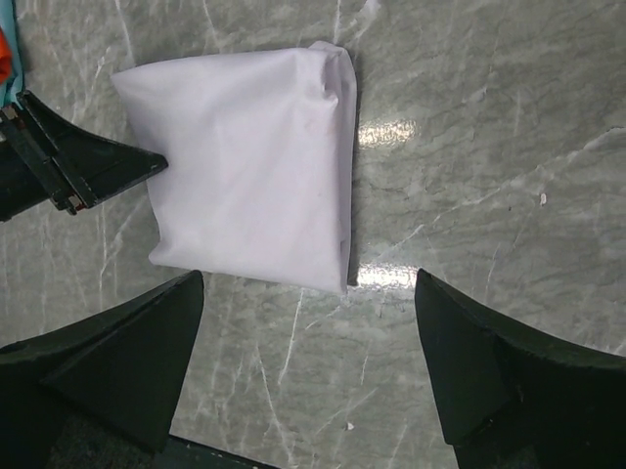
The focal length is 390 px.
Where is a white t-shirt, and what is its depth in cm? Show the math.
Location: (245, 156)
Edge pixels: (230, 54), (259, 280)
Span in the image = √((259 − 230)² + (280 − 54)²) = 228 px
Physical span ≈ 19.1 cm
Depth = focal length × physical span ÷ span in the image = 390 × 19.1 ÷ 228 = 32.7 cm
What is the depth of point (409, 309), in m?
0.32
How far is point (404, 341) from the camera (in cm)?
32.3
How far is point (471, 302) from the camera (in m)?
0.11
